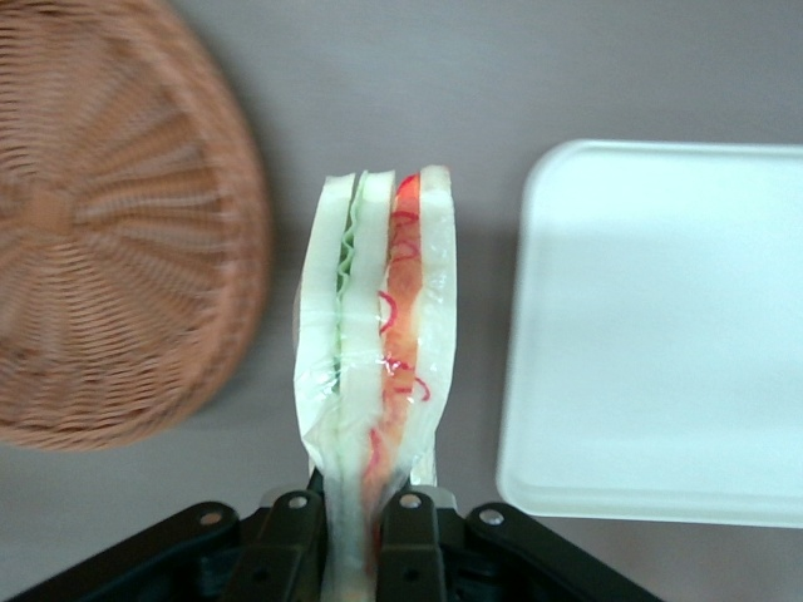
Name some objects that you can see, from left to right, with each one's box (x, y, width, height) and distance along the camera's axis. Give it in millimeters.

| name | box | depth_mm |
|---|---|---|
| brown wicker basket | [0, 0, 270, 449] | 298 |
| white plastic tray | [497, 140, 306, 387] | 331 |

